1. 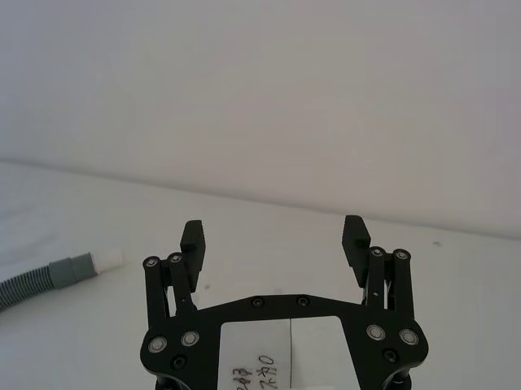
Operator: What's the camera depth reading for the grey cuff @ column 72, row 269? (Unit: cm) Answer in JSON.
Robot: {"value_cm": 35.3}
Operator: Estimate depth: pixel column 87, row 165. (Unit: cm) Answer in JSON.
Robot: {"value_cm": 57.4}
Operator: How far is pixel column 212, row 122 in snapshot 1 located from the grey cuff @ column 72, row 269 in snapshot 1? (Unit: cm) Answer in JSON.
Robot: {"value_cm": 26.6}
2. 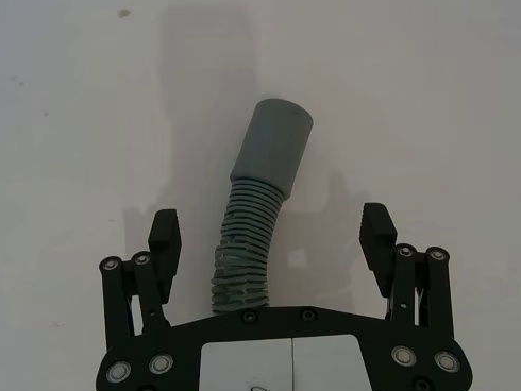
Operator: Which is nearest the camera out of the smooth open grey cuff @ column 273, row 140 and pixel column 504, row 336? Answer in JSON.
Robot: {"value": "smooth open grey cuff @ column 273, row 140"}
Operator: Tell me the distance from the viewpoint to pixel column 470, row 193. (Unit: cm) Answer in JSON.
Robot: {"value_cm": 23.2}
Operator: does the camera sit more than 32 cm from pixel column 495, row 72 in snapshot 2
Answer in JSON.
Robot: {"value": false}
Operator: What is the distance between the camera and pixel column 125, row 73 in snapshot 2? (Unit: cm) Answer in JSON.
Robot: {"value_cm": 23.3}
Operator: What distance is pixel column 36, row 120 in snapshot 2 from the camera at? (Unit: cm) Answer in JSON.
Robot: {"value_cm": 22.1}
